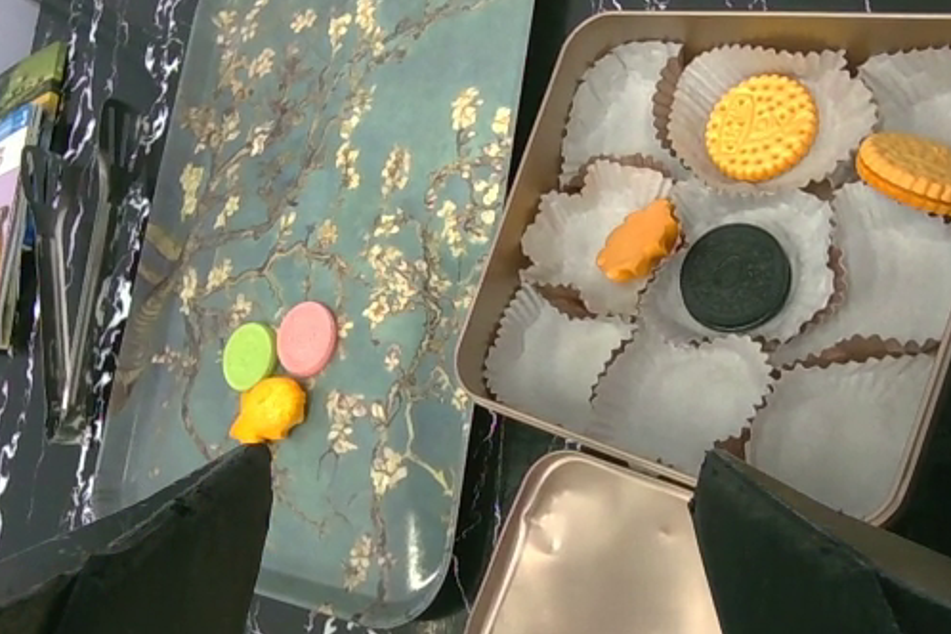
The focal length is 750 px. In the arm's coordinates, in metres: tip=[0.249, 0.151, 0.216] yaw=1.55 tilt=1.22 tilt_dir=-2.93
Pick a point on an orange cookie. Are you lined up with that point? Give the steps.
Orange cookie: pixel (762, 128)
Spot straight below the gripper: (739, 527)
Gap right in the image ≈ 0.032 m
Gap up in the image ≈ 0.168 m
Image right, in the arm's axes = (cos(yaw), sin(yaw)) = (cos(1.55), sin(1.55)) = (0.021, 1.000)
Image up, in the arm's axes = (-sin(yaw), cos(yaw)) = (-1.000, 0.021)
Move = gap right × image right + gap up × image up = 0.032 × (0.021, 1.000) + 0.168 × (-1.000, 0.021) = (-0.167, 0.036) m
Goal = tip + move = (0.249, 0.151) + (-0.167, 0.036) = (0.082, 0.187) m
Distance to move = √((-0.167)² + 0.036²) = 0.171 m
Lined up (within 0.02 m)? 0.171 ≥ 0.02, so no
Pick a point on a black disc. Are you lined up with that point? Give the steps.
Black disc: pixel (736, 268)
Spot straight below the gripper: (739, 527)
Gap right in the image ≈ 0.014 m
Gap up in the image ≈ 0.107 m
Image right, in the arm's axes = (cos(yaw), sin(yaw)) = (cos(1.55), sin(1.55)) = (0.021, 1.000)
Image up, in the arm's axes = (-sin(yaw), cos(yaw)) = (-1.000, 0.021)
Move = gap right × image right + gap up × image up = 0.014 × (0.021, 1.000) + 0.107 × (-1.000, 0.021) = (-0.107, 0.016) m
Goal = tip + move = (0.249, 0.151) + (-0.107, 0.016) = (0.142, 0.167) m
Distance to move = √((-0.107)² + 0.016²) = 0.108 m
Lined up (within 0.02 m)? 0.108 ≥ 0.02, so no
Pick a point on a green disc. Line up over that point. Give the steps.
Green disc: pixel (249, 361)
Spot straight below the gripper: (739, 527)
Gap right in the image ≈ -0.282 m
Gap up in the image ≈ 0.113 m
Image right, in the arm's axes = (cos(yaw), sin(yaw)) = (cos(1.55), sin(1.55)) = (0.021, 1.000)
Image up, in the arm's axes = (-sin(yaw), cos(yaw)) = (-1.000, 0.021)
Move = gap right × image right + gap up × image up = -0.282 × (0.021, 1.000) + 0.113 × (-1.000, 0.021) = (-0.119, -0.280) m
Goal = tip + move = (0.249, 0.151) + (-0.119, -0.280) = (0.130, -0.129) m
Distance to move = √((-0.119)² + (-0.280)²) = 0.304 m
Lined up to begin with (within 0.02 m)? 0.304 ≥ 0.02, so no
